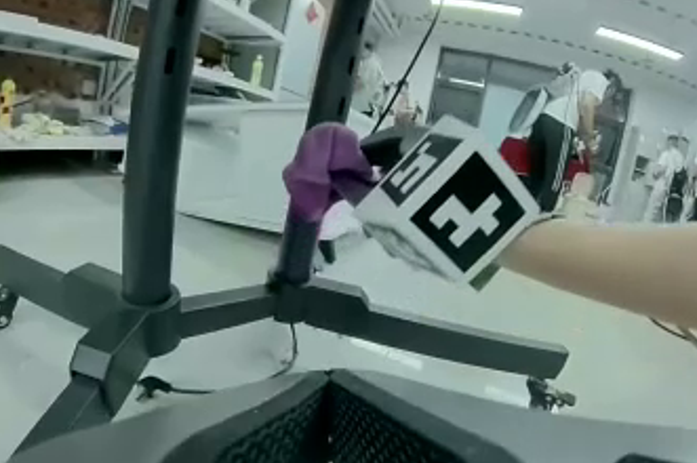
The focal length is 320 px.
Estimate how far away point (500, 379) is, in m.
0.484
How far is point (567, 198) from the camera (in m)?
2.471
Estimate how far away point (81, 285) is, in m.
0.301
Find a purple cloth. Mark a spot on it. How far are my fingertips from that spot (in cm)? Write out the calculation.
Where the fingertips would meet: pixel (345, 364), depth ≈ 11.0 cm
Purple cloth: pixel (327, 169), depth ≈ 30.7 cm
Forward = object depth − fingertip depth = 30.7 − 11.0 = 19.7 cm
Right of the fingertips ≈ -0.4 cm
Down from the fingertips ≈ -10.1 cm
Straight-line distance = √(forward² + right² + down²) = √(19.7² + (-0.4)² + (-10.1)²) = 22.1 cm
